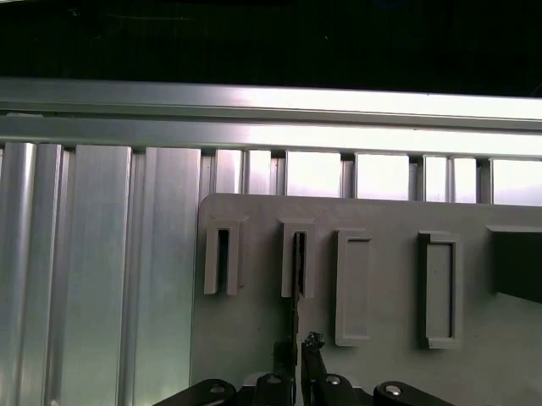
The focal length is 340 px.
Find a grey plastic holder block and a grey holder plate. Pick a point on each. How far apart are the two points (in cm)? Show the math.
Grey plastic holder block: pixel (441, 261), depth ≈ 17.3 cm
Grey holder plate: pixel (405, 277), depth ≈ 18.2 cm
Offset in the image plane ≈ 1.8 cm
Depth offset = 18.2 - 17.3 = 0.9 cm
Total distance = sqrt(offset in the image plane^2 + depth offset^2) = sqrt(1.8^2 + 0.9^2) = 2.0 cm
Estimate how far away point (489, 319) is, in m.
0.182
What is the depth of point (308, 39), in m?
0.896
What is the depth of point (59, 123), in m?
0.186
